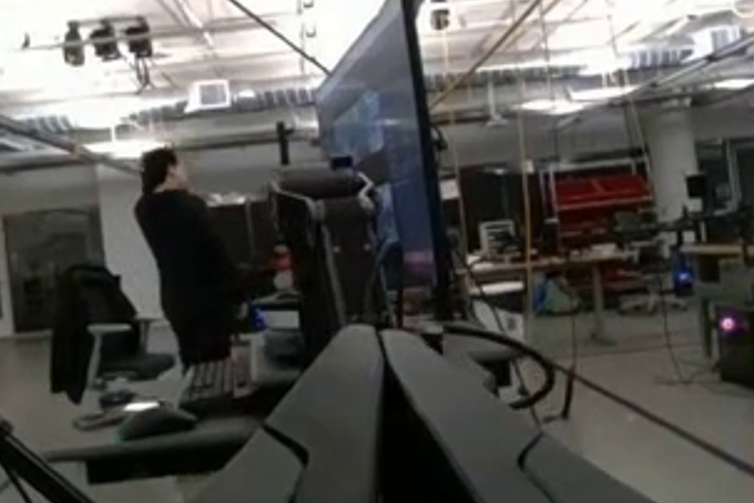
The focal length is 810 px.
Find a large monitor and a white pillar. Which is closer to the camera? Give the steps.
Large monitor: at (372, 110), depth ~ 135.5 cm
White pillar: at (665, 123), depth ~ 540.1 cm
Compare the depths: 135.5 < 540.1
Answer: large monitor
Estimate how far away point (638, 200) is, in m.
5.364
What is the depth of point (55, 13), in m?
4.970
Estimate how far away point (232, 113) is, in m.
5.274
